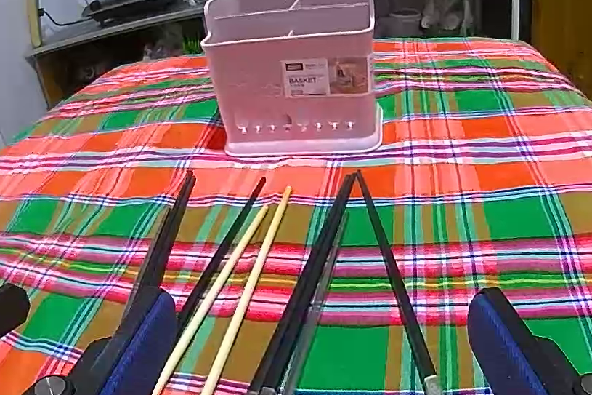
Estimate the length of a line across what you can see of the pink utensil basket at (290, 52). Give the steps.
True size ≈ 14.1 cm
Opposite edges: (211, 75), (373, 63)
Apparent size = √((373 - 211)² + (75 - 63)²) = 162 px
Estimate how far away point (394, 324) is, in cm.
23.2
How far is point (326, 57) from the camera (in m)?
0.35
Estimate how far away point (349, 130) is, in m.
0.39
